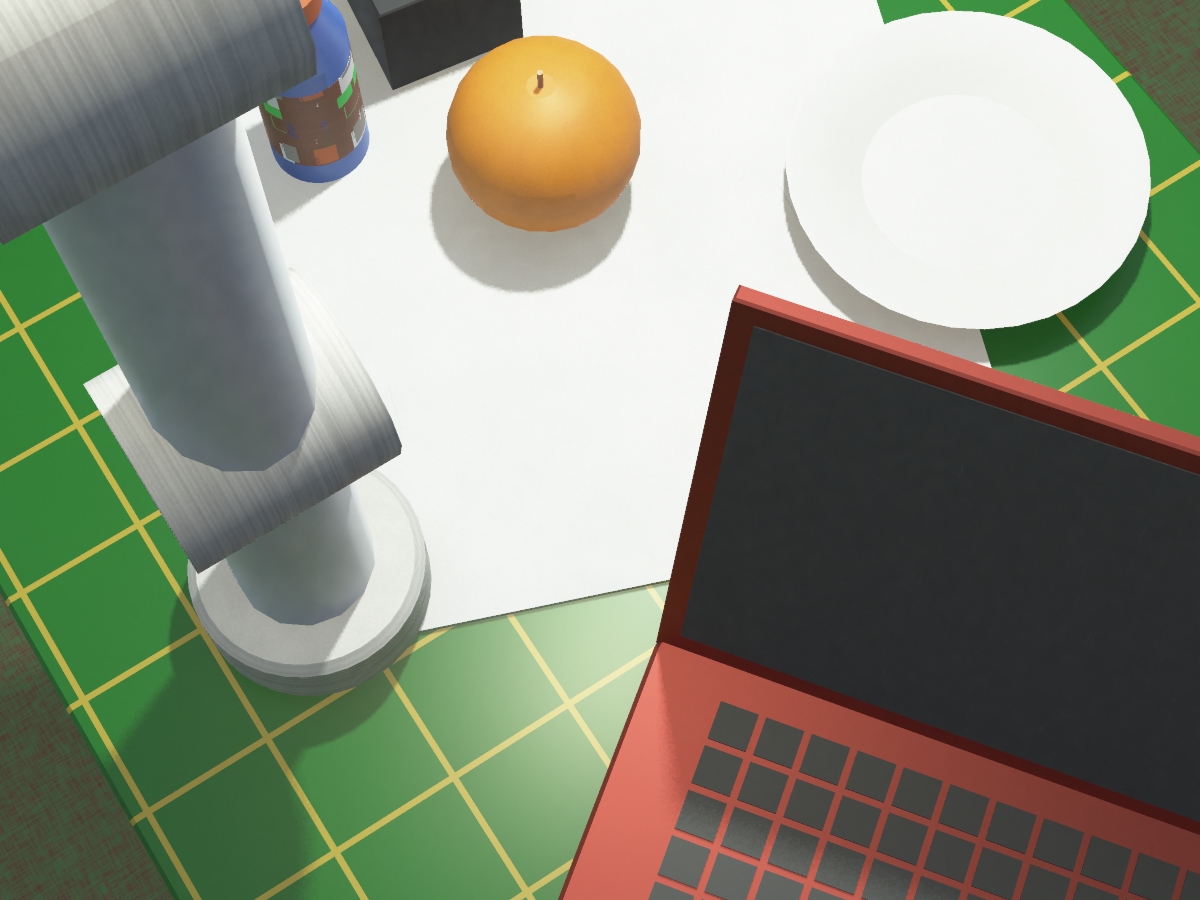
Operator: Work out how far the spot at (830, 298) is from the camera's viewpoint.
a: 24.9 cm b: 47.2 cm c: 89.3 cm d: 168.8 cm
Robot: c
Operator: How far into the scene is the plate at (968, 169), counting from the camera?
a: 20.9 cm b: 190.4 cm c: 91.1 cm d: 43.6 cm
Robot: c
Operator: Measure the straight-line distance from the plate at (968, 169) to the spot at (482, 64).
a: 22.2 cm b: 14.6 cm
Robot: a
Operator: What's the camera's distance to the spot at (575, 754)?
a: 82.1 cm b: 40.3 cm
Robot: a
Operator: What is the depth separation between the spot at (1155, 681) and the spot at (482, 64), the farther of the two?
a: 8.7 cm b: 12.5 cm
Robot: b
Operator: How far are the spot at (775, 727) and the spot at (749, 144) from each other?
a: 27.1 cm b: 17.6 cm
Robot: a
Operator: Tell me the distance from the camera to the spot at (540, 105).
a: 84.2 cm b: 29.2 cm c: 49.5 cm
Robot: a
